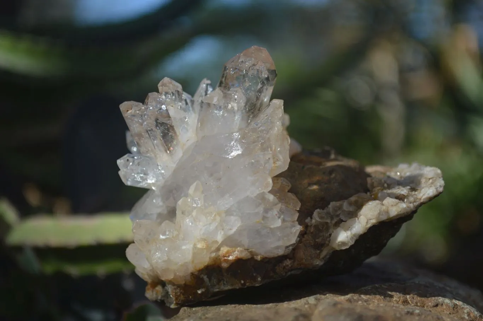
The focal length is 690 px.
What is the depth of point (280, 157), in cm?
24.4
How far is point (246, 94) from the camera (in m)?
0.249
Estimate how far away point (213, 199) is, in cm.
23.8
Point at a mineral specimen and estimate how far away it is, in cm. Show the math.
Position in the image: (251, 191)
Edges: (120, 170), (410, 216)
Span in the image = √((410 - 120)² + (216 - 170)²) = 294 px
Actual span ≈ 10.5 cm
Depth = focal length × actual span / span in the image = 690 × 10.5 / 294 = 24.6 cm
